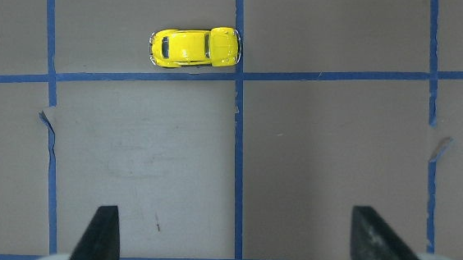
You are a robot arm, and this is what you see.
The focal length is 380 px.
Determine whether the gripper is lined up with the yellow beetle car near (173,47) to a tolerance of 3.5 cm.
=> No.
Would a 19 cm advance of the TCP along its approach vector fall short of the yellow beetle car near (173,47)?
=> Yes.
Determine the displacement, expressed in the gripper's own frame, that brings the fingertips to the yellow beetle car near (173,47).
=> Left 4.9 cm; up 6.1 cm; forward 29.5 cm.
